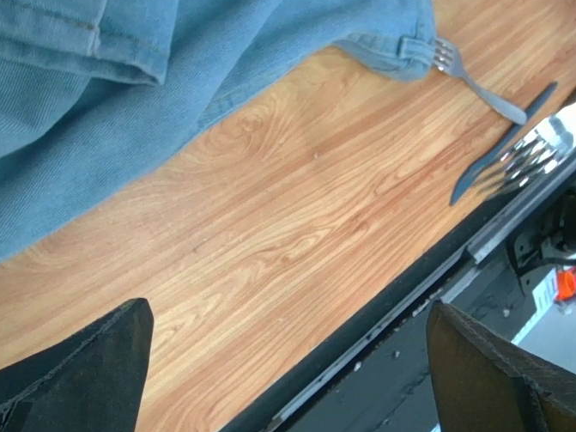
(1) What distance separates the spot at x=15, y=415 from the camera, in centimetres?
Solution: 7.5 centimetres from the camera.
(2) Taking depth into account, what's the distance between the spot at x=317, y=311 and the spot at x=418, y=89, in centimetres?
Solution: It's about 18.8 centimetres.
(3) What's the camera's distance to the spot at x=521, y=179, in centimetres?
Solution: Depth: 54.2 centimetres.
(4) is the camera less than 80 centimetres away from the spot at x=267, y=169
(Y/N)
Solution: Y
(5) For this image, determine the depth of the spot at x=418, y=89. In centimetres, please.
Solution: 43.6 centimetres.
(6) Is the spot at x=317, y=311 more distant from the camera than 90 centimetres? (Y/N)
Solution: N
